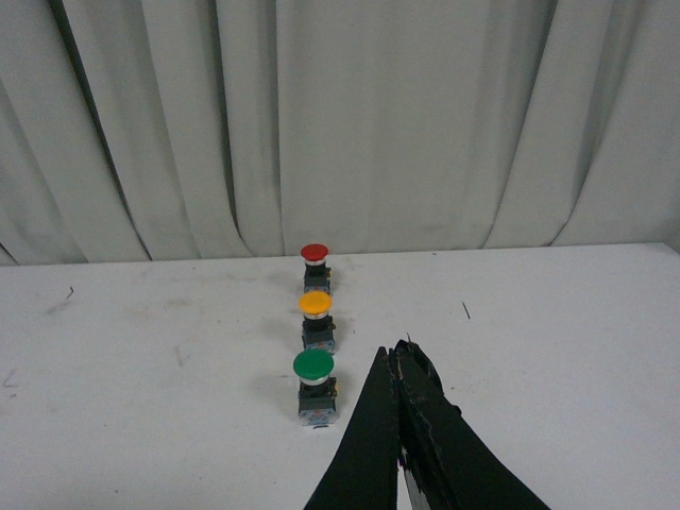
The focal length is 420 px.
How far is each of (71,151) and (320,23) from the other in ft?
1.235

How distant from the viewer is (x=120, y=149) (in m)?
0.570

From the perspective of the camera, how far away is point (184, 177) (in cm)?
59.9

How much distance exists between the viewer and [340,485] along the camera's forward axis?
6.2cm

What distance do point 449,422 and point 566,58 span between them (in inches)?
23.09

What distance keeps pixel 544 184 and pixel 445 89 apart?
0.213 metres

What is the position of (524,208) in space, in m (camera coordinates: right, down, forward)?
(0.283, -0.079, 0.650)

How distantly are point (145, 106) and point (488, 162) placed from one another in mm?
476

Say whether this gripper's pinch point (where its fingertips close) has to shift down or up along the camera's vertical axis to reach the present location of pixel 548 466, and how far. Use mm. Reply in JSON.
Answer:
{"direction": "down", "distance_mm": 165}

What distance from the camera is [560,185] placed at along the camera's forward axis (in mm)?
626

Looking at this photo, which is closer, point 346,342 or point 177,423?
point 177,423

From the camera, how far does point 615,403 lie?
1.433 feet

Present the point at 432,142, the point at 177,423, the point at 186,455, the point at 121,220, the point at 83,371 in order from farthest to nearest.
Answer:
1. the point at 121,220
2. the point at 432,142
3. the point at 83,371
4. the point at 177,423
5. the point at 186,455

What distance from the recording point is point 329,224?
669 millimetres

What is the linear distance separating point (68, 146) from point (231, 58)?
26.0 cm

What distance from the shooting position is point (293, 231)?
675 mm

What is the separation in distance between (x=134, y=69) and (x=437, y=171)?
42.1 cm

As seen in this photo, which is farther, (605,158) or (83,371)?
(605,158)

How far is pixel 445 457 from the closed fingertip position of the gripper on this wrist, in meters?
0.037

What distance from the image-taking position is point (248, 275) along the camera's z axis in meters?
0.664

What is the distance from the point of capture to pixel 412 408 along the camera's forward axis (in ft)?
0.255

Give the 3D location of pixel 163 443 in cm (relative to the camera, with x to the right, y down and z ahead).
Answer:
(-17.5, 18.1, 41.4)

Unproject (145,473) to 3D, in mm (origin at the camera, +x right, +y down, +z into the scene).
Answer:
(-181, 197, 387)

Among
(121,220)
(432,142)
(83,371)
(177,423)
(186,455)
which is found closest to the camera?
(186,455)

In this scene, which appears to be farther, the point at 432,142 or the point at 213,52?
the point at 432,142

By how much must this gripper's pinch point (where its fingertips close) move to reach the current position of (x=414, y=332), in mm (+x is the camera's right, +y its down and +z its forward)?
(87, 69, 441)

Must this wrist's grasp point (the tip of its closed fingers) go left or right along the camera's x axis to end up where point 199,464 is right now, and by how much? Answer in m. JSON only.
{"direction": "left", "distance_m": 0.140}
